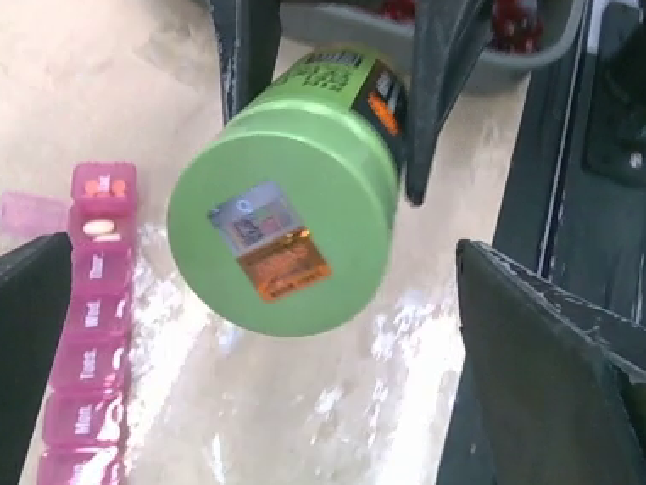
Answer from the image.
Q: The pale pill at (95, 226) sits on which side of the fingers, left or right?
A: Going by the photo, left.
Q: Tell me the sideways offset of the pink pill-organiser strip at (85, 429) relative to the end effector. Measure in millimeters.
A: Approximately 101 mm left.
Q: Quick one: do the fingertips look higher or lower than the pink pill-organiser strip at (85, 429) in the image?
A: The fingertips are higher in the image.
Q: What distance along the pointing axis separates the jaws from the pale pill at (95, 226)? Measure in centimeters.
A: 16.1 cm forward.
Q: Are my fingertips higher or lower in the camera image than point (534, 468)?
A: The fingertips are higher in the camera image.
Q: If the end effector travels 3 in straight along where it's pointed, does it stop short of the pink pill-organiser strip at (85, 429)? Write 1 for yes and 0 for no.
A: 0
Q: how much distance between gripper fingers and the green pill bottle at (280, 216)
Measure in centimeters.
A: Around 1.4 cm to the green pill bottle at (280, 216).
